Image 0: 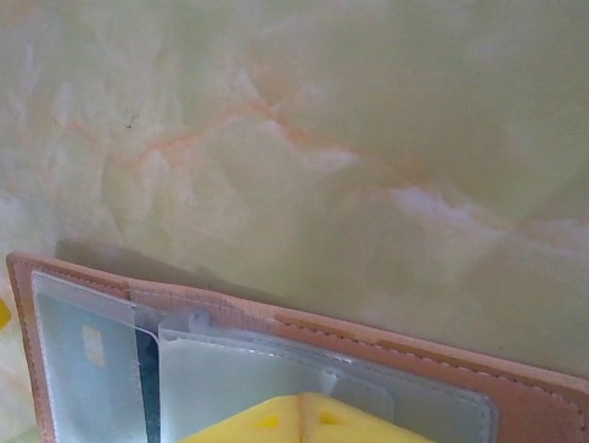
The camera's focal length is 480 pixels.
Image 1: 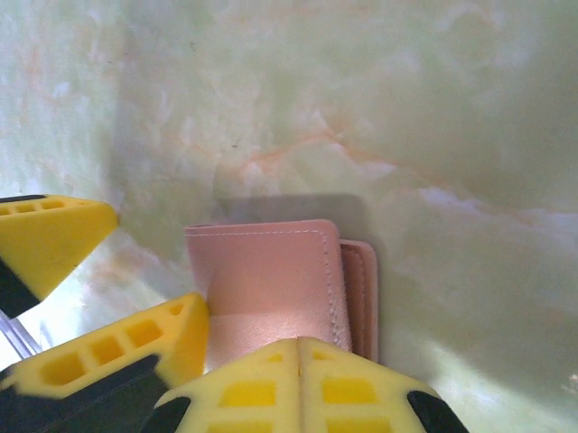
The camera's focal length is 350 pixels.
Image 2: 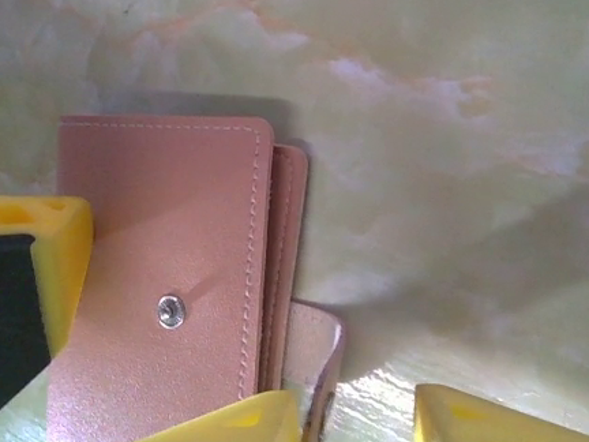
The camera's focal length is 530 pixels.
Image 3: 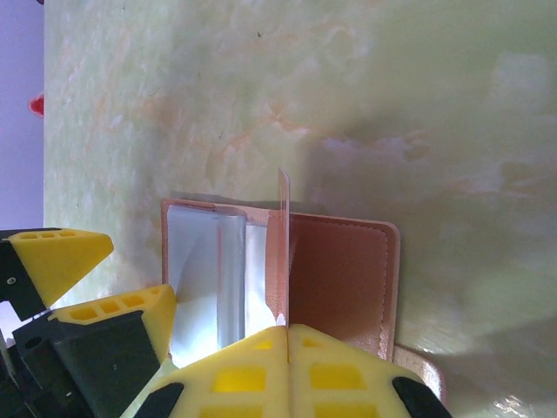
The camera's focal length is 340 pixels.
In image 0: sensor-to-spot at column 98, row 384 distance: 13.8 cm
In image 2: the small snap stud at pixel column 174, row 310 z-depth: 15.0 cm
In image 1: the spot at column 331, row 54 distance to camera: 10.0 cm
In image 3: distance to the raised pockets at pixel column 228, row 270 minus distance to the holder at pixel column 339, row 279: 3.9 cm
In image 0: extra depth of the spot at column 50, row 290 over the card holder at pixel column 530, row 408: 6.8 cm
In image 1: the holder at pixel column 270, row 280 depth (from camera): 11.3 cm
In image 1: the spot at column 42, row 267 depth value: 17.7 cm
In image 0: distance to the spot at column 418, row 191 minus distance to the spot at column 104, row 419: -6.3 cm
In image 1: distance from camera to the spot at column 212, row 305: 13.4 cm
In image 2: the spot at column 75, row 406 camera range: 17.1 cm
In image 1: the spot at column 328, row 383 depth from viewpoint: 7.0 cm
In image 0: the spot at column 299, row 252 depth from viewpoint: 9.5 cm
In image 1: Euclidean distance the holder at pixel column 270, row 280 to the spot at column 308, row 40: 7.4 cm
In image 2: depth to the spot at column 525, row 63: 11.3 cm
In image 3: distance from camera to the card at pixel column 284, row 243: 13.7 cm
